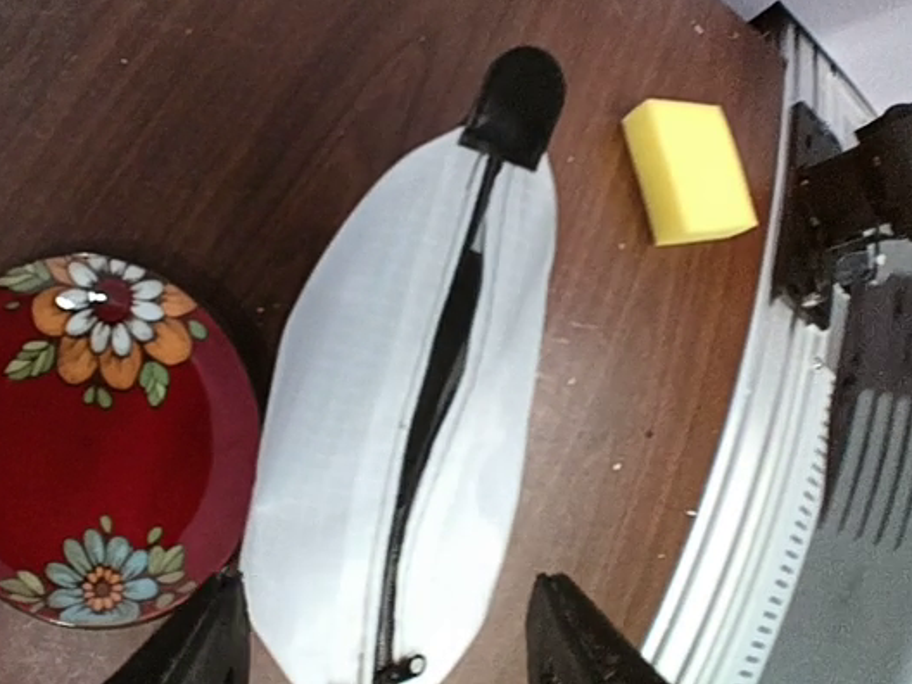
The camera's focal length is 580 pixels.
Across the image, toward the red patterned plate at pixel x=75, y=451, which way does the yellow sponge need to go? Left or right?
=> left
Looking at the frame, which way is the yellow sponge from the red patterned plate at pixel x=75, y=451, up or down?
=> up
